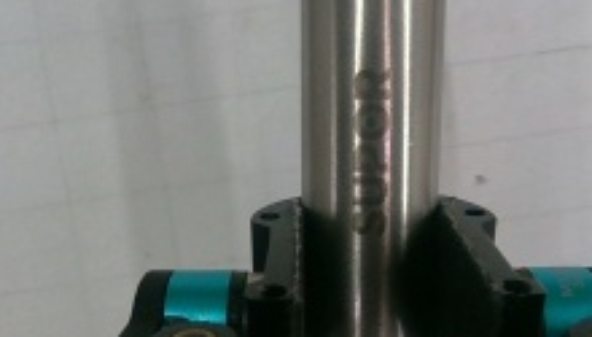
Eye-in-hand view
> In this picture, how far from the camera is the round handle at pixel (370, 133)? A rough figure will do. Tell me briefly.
Looks like 9 centimeters.
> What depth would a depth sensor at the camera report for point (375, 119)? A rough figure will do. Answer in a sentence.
I'd say 9 centimeters.
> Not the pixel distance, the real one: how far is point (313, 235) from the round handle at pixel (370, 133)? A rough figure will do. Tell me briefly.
Somewhere around 2 centimeters.
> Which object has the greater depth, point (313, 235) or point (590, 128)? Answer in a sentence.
That's point (590, 128).
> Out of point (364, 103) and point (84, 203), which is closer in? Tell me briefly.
Point (364, 103), I think.
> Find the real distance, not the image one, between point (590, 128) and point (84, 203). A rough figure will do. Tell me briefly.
Just about 12 centimeters.
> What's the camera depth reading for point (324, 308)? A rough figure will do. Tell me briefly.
9 centimeters, roughly.
